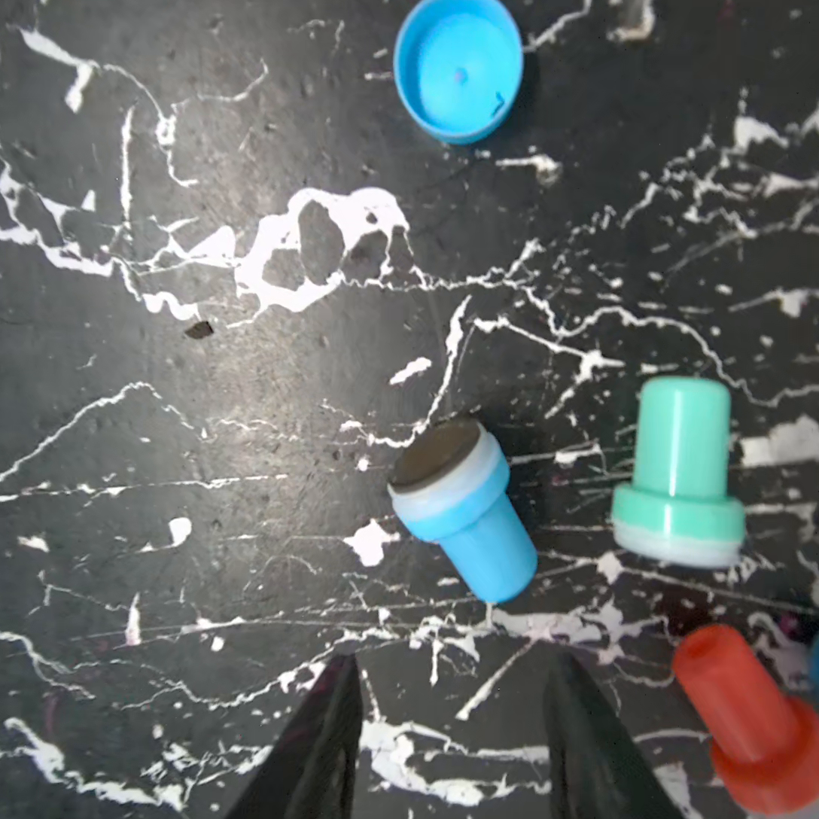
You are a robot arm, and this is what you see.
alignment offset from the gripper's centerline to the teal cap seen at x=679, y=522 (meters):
right: 0.04 and up: 0.02
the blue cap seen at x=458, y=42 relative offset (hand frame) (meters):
left: 0.00, up: 0.10 and forward: 0.07
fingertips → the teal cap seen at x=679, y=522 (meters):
0.05
